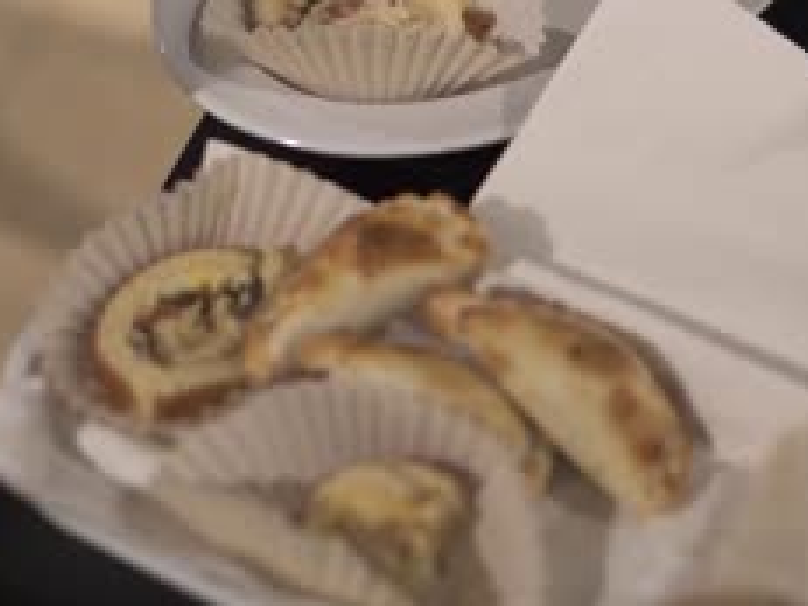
Estimate depth: the small dessert @ <578, 390>. Tell me briefly.
Estimated at 93.7 cm.
Is the fluted paper liner @ <334, 569> nearer than 51 cm to the camera or not? Reply YES or NO.
NO
how far pixel <131, 429> from the small dessert @ <578, 390>
Tell me briefly.
About 10.4 cm.
What's the distance to pixel <533, 516> from the camera position? Answer in a sentence.
That's 92.1 cm.
Quick one: depth of pixel <131, 429>? Tell me briefly.
Roughly 94.4 cm from the viewpoint.
